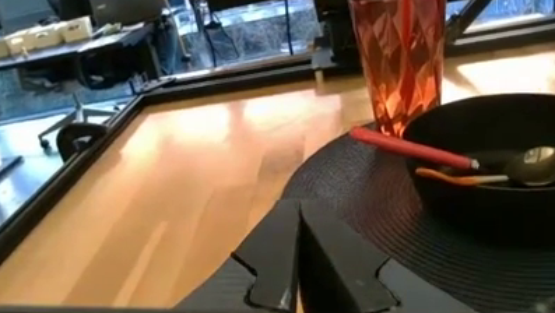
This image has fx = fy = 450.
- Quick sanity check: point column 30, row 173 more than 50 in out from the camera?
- Yep
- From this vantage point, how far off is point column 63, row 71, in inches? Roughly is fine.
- 102 in, roughly.
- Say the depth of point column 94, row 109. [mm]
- Somewhere near 3352 mm.
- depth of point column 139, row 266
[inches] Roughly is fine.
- The camera is 15 in from point column 139, row 266.
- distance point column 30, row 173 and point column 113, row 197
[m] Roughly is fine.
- Somewhere around 2.71 m.
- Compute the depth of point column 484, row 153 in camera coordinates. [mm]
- I'd estimate 427 mm.
